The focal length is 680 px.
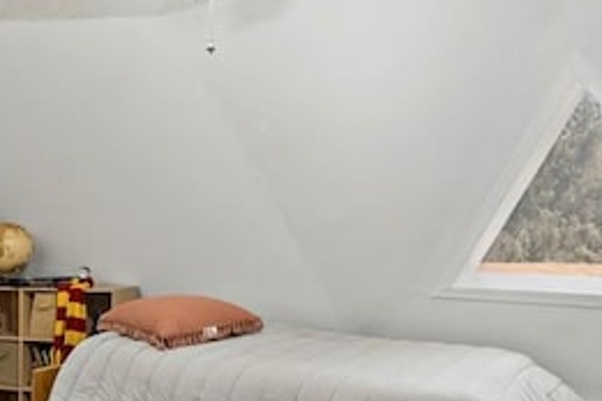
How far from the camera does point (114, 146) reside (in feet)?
12.9

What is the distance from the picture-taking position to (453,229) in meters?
3.19

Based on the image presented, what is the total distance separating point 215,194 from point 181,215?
1.06 feet

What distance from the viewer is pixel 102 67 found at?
12.0ft

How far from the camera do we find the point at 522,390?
7.72 ft

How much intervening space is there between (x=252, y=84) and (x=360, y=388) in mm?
1637

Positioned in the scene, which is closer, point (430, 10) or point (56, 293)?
point (430, 10)

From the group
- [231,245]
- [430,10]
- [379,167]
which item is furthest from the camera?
[231,245]

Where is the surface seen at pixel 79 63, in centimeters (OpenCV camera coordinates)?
(-118, -73, 371)

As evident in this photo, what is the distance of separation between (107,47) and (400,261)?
187cm

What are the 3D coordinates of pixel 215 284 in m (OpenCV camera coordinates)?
(-0.52, 0.52, 4.11)

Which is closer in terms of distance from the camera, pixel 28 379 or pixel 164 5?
pixel 164 5

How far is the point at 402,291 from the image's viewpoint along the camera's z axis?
3468 mm

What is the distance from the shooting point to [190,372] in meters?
2.65

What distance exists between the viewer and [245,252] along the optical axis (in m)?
3.89

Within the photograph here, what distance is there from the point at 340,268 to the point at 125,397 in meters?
1.33

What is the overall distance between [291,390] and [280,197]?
1396mm

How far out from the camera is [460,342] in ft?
10.8

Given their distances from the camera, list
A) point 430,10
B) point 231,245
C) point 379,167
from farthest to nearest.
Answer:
point 231,245, point 379,167, point 430,10

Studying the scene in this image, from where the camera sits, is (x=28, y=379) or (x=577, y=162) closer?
(x=577, y=162)

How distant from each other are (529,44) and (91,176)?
105 inches

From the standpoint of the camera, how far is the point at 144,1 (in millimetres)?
3337

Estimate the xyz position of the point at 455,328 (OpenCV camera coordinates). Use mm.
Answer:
(769, 641, 3308)
